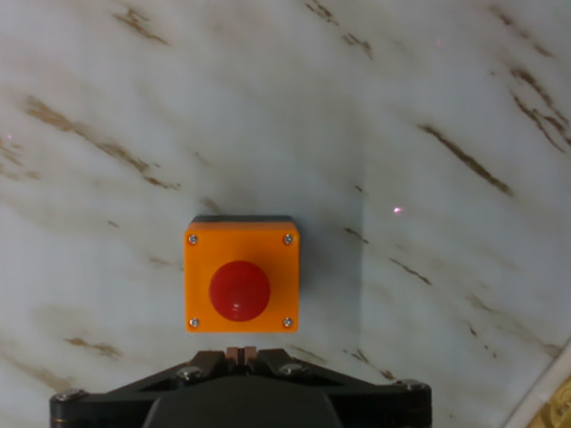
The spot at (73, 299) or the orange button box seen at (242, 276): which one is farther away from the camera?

spot at (73, 299)

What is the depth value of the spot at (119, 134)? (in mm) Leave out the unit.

405

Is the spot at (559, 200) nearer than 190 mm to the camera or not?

no

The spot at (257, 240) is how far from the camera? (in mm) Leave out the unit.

359

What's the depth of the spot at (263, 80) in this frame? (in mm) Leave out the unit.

405

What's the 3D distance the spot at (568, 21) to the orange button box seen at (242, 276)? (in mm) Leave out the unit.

307

